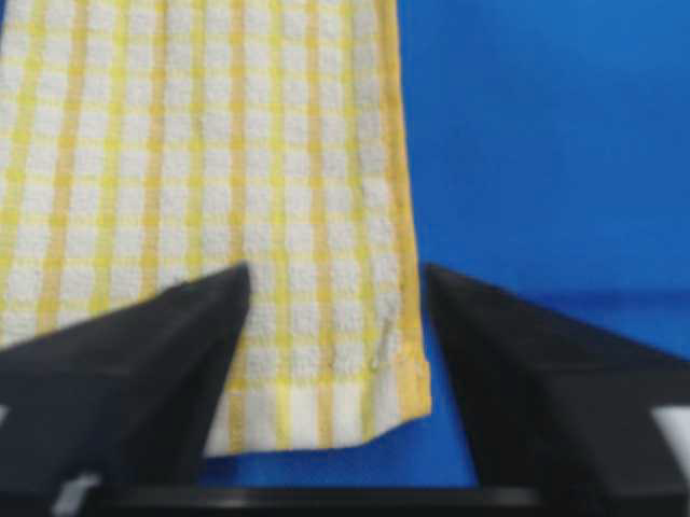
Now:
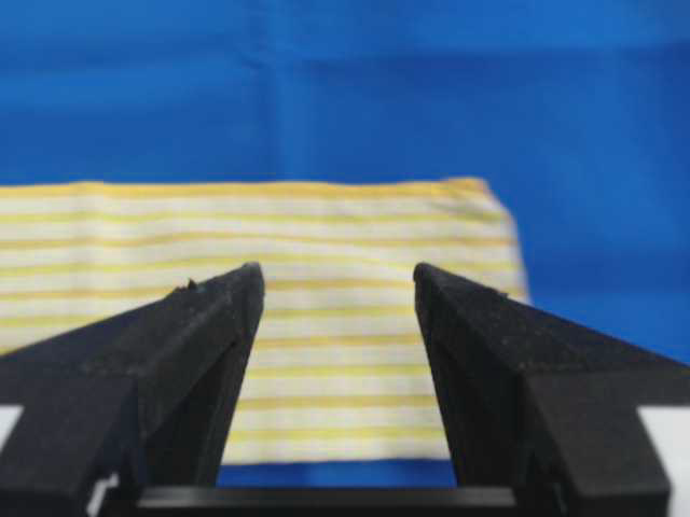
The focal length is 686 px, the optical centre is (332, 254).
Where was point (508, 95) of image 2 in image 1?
out of view
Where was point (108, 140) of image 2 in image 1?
out of view
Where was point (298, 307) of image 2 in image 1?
out of view
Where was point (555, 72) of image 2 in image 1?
out of view
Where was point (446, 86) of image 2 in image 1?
out of view
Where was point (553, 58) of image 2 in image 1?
out of view
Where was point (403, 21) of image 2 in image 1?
out of view
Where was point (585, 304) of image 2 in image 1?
out of view
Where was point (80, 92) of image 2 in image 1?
out of view
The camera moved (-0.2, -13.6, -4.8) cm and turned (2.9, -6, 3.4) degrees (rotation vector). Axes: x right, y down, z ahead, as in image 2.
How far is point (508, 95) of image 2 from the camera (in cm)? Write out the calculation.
Match in image 1: out of view, so can't triangulate
Depth by eye: about 36.3 cm
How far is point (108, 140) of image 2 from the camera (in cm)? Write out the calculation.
Match in image 1: out of view, so can't triangulate
Depth by eye: about 34.3 cm
